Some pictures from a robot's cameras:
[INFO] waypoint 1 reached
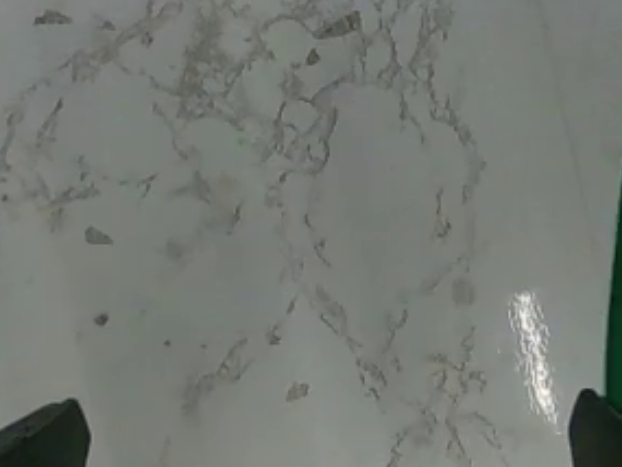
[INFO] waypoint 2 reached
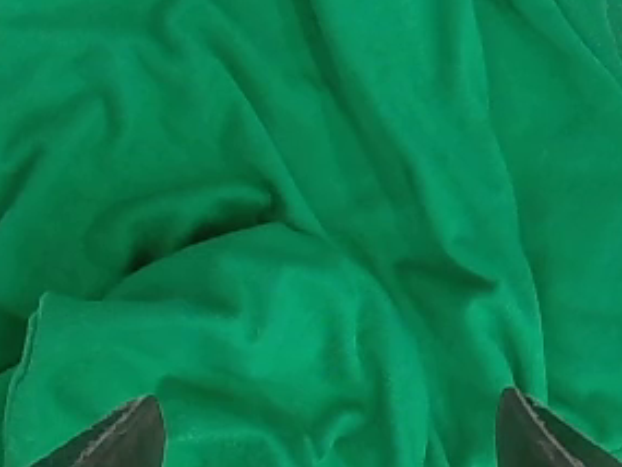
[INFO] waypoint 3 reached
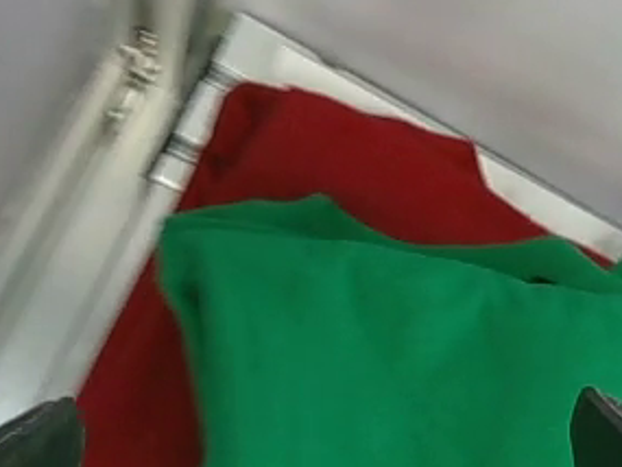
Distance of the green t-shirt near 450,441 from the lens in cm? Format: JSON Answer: {"answer_cm": 23.4}
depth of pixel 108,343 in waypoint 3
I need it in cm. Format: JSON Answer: {"answer_cm": 23.8}
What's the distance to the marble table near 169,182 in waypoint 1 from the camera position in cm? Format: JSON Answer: {"answer_cm": 36.1}
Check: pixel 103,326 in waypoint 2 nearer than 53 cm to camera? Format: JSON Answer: {"answer": true}
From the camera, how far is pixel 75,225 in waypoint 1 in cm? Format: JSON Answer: {"answer_cm": 34.5}
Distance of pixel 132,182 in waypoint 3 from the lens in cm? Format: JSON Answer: {"answer_cm": 28.7}
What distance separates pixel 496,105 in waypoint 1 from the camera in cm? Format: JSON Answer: {"answer_cm": 42.2}
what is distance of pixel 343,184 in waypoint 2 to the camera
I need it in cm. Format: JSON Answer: {"answer_cm": 28.2}
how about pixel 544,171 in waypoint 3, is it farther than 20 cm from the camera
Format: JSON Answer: {"answer": true}
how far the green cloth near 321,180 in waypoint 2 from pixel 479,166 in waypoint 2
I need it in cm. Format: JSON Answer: {"answer_cm": 5.2}
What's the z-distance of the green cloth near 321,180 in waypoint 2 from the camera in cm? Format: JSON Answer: {"answer_cm": 27.9}
